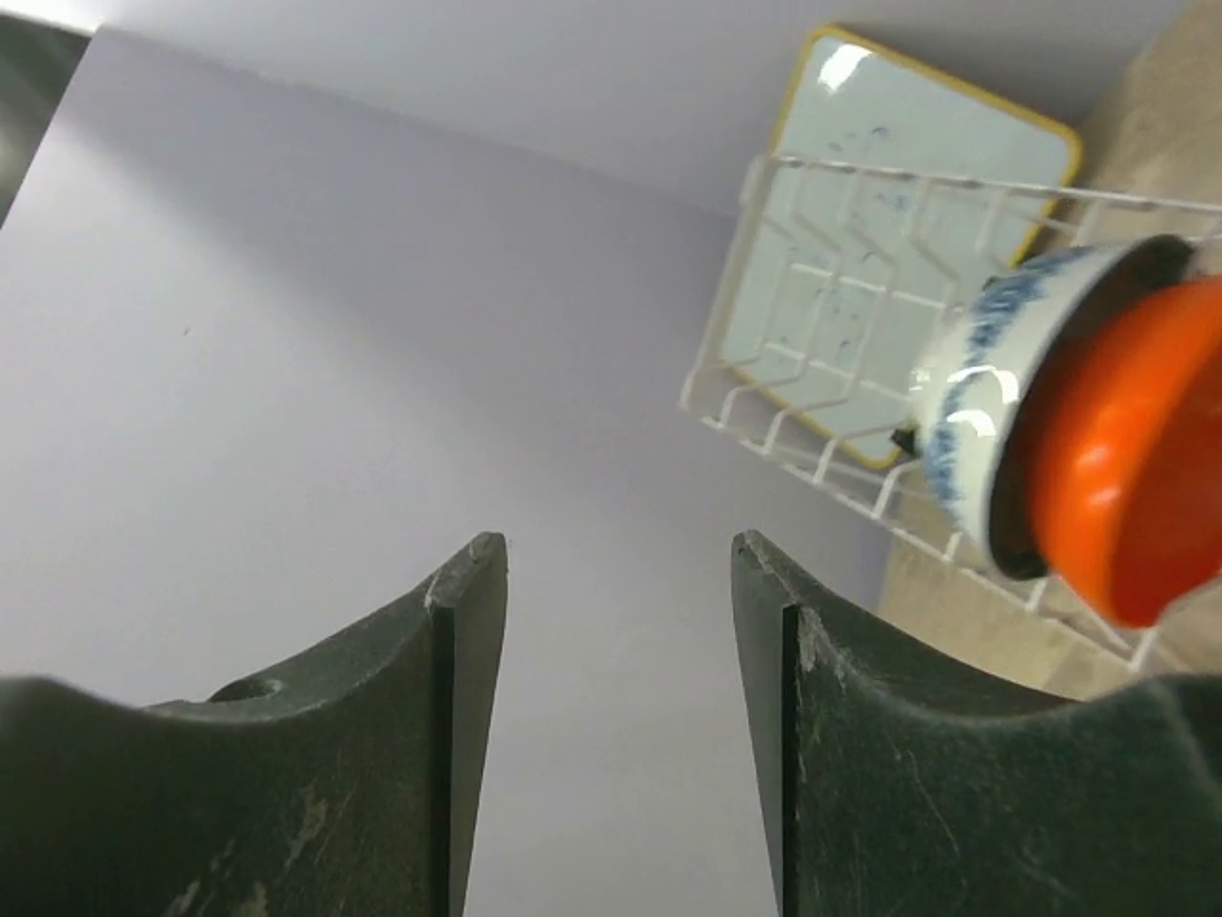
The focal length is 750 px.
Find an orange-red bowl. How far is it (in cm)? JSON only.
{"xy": [1127, 438], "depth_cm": 19.0}
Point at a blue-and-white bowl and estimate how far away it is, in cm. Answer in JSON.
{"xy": [974, 377], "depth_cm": 22.2}
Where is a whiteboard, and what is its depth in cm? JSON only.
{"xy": [867, 106], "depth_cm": 53.6}
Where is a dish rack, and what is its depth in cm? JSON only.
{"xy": [927, 272], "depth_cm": 56.1}
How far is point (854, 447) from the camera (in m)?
0.669
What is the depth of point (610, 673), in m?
0.665
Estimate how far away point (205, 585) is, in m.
0.686
